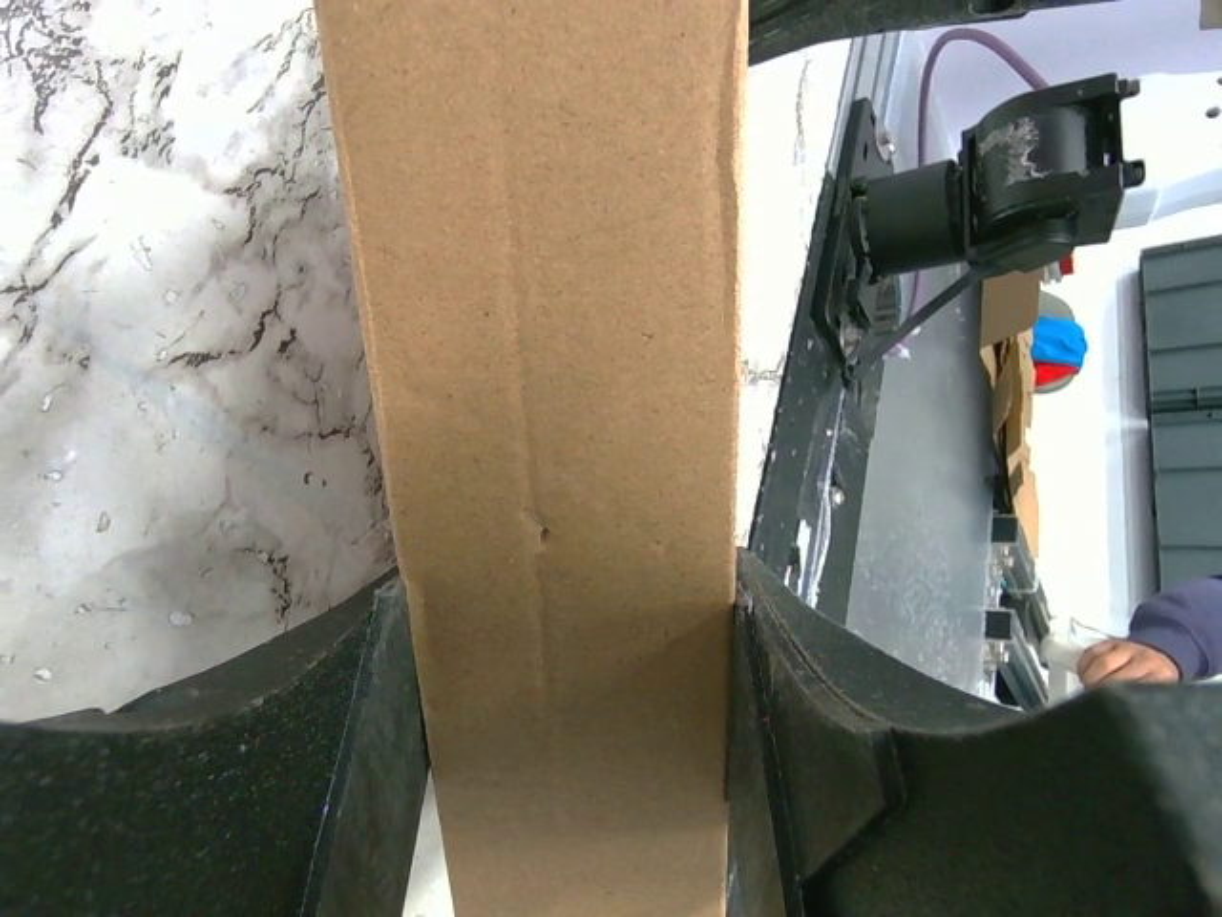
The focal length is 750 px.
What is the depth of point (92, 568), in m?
0.137
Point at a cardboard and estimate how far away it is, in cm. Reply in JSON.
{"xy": [541, 151], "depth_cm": 8.8}
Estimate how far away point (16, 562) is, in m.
0.128
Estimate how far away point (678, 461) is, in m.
0.103
